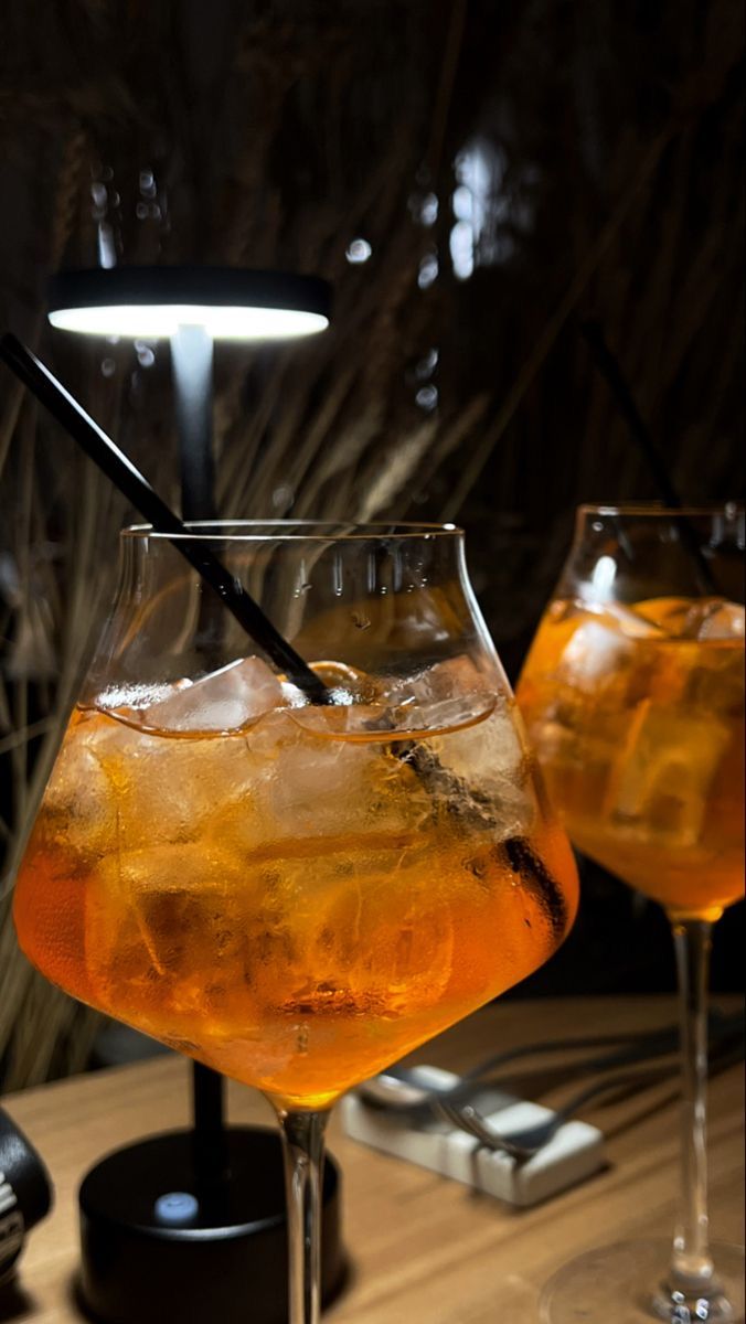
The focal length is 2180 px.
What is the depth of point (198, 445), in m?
0.634
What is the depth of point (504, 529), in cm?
92.0
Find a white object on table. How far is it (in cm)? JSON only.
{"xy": [469, 1151], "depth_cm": 69.6}
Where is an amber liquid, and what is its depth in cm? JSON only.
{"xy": [292, 889], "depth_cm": 48.6}
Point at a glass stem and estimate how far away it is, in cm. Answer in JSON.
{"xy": [692, 1107], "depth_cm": 65.9}
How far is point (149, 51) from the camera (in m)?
0.781
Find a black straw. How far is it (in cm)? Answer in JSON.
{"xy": [647, 446], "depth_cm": 69.1}
